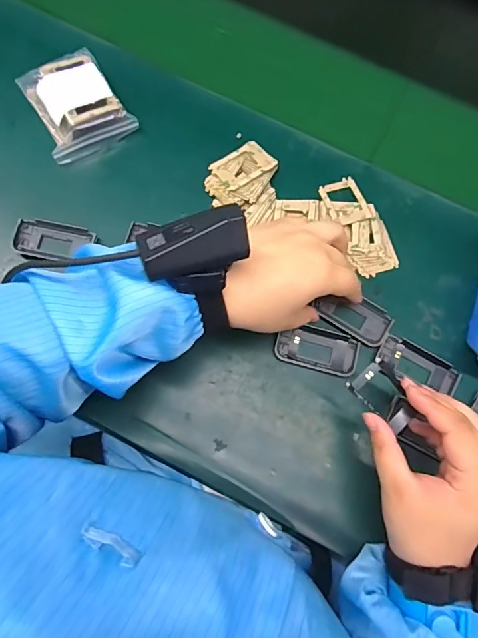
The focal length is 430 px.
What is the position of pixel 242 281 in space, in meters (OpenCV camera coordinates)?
(0.003, -0.027, 0.309)

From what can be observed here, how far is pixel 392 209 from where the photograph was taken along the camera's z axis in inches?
17.46

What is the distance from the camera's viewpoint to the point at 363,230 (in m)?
0.429

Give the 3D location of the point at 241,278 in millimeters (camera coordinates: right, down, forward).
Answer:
(2, -29, 309)

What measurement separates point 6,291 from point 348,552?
1.123 ft

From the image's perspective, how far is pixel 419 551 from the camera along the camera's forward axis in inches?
11.85

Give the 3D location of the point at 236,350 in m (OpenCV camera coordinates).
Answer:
(-0.003, 0.029, 0.398)

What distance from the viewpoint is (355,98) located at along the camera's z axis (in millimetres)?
499

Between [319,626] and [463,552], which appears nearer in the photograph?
[319,626]

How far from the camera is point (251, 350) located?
39.8 centimetres

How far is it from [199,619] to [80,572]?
6.7 cm

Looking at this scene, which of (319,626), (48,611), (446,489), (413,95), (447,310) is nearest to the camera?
(48,611)

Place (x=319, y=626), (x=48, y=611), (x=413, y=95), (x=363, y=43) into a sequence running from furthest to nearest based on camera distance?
(x=363, y=43)
(x=413, y=95)
(x=319, y=626)
(x=48, y=611)

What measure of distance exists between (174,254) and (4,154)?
0.320 metres

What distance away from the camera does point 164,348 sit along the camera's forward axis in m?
0.302

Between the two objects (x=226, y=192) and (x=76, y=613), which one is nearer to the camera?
(x=76, y=613)

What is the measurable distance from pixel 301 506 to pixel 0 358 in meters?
0.266

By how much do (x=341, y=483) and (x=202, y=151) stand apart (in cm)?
35.9

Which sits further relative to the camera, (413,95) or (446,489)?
(413,95)

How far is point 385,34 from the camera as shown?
69.6 cm

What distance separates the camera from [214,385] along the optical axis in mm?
393

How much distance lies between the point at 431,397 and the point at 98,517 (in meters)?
0.241

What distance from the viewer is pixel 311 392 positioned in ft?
1.292
